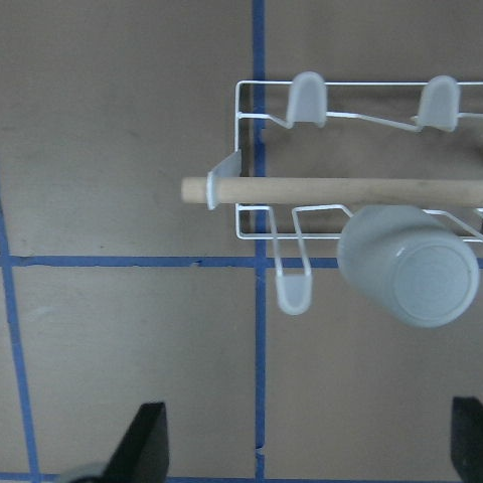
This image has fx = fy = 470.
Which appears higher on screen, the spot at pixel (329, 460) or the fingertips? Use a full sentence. In the camera image, the fingertips appear higher than the spot at pixel (329, 460).
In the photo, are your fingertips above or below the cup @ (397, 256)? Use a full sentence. In the photo, the fingertips are below the cup @ (397, 256).
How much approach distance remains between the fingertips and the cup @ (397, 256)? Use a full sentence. The fingertips would draw even with the cup @ (397, 256) after a forward move of 10.7 cm.
